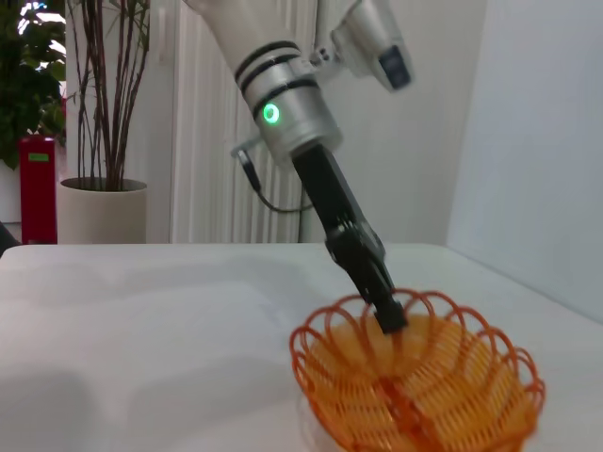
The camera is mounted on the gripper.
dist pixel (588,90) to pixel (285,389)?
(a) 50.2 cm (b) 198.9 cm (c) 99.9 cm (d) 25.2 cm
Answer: a
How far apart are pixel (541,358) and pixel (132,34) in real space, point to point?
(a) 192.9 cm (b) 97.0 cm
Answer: a
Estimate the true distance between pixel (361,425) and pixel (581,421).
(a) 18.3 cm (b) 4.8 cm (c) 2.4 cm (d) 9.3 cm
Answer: a
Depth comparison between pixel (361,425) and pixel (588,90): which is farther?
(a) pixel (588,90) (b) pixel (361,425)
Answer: a
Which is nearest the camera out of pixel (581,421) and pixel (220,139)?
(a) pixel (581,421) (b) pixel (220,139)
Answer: a
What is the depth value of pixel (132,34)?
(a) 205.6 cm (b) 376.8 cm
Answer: a
